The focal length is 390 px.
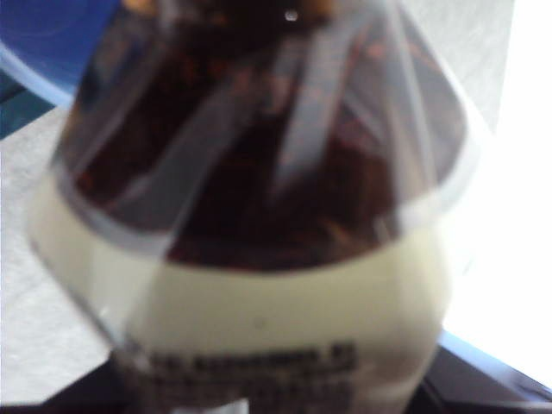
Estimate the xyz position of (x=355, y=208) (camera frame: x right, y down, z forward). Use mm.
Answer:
(37, 1, 197)

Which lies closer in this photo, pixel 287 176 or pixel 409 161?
pixel 287 176

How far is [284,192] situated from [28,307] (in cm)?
14.9

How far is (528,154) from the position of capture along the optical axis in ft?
2.012

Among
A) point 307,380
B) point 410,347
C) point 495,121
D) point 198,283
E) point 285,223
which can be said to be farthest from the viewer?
point 495,121

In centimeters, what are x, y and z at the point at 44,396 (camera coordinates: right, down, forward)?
(-14.2, 11.4, 23.1)

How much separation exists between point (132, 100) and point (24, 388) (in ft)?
0.592

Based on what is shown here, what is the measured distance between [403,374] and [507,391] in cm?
1.9

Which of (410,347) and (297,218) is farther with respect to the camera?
(297,218)

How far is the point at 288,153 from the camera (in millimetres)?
193

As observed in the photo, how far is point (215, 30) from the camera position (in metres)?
0.187

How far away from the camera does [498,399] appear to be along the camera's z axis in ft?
0.219

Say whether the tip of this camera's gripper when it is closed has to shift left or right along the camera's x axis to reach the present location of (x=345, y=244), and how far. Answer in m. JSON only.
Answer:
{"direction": "right", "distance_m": 0.028}

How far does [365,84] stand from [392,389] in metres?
0.211

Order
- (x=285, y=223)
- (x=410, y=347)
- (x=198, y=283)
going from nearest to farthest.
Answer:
1. (x=410, y=347)
2. (x=198, y=283)
3. (x=285, y=223)

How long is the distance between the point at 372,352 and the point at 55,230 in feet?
0.453

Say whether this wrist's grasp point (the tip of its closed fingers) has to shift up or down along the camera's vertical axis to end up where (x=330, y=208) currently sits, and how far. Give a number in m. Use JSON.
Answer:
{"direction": "up", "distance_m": 0.028}

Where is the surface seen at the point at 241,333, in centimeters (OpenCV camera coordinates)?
(-0.9, 2.9, 8.8)

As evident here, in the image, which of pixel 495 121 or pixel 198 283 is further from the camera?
pixel 495 121

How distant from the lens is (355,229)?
0.190 m

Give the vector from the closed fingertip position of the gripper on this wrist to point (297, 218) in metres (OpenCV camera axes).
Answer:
(0.006, -0.024, 0.057)

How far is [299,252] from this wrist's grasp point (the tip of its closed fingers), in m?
0.049

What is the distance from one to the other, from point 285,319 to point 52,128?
6.00 inches

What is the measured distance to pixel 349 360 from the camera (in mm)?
88

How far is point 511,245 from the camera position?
0.736 m

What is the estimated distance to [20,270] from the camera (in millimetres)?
195

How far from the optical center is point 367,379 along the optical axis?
0.270ft
